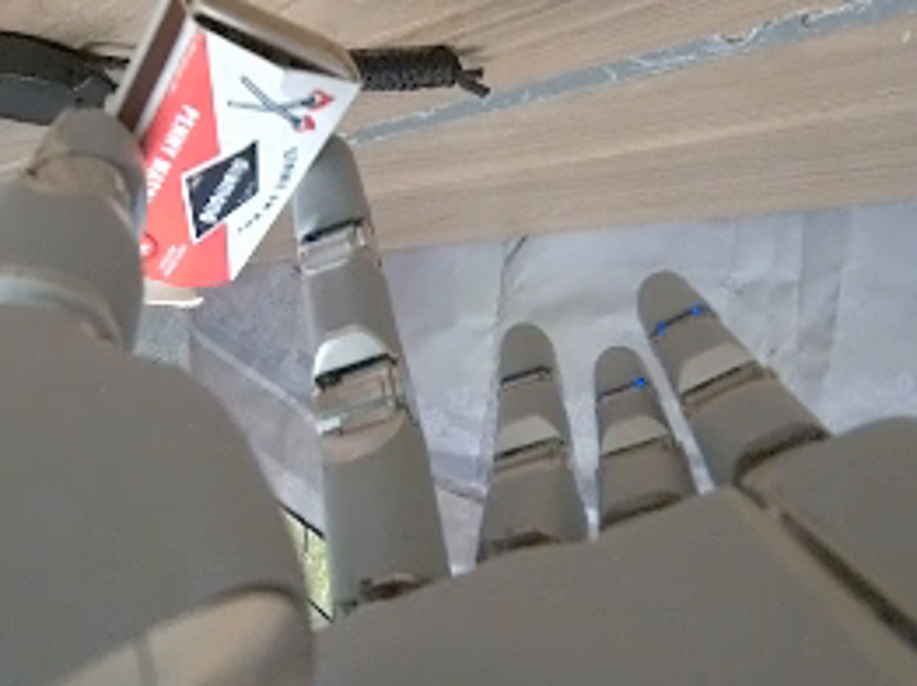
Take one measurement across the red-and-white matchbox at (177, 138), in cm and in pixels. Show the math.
True span ≈ 3.7 cm
Endpoints: (111, 104), (291, 198)
Span in pixels = sqrt((291 - 111)^2 + (198 - 104)^2) = 203 px
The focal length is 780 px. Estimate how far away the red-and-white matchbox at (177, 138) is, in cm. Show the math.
Depth = focal length * true span / span in pixels = 780 * 3.7 / 203 = 14.2 cm
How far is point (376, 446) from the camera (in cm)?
12.9
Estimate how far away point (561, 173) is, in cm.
44.6
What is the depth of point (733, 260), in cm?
53.2
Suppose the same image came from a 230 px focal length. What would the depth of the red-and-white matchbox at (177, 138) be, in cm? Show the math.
Depth = focal length * true span / span in pixels = 230 * 3.7 / 203 = 4.2 cm
